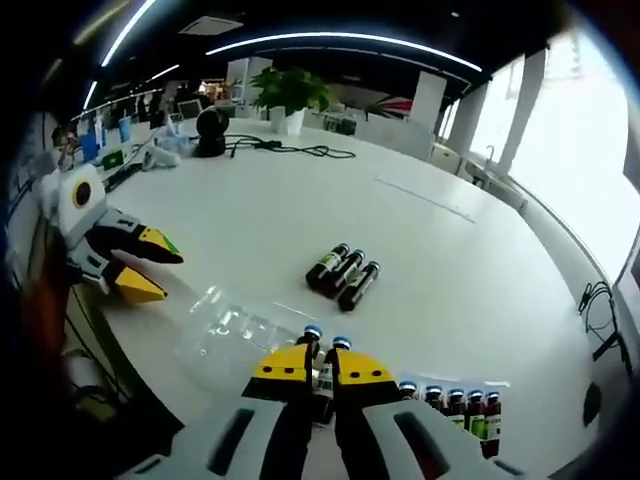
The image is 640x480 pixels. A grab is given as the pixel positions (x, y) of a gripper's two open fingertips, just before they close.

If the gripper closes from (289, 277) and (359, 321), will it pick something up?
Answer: No

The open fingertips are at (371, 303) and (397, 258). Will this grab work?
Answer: No

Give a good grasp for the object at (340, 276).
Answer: [[316, 257], [377, 295]]

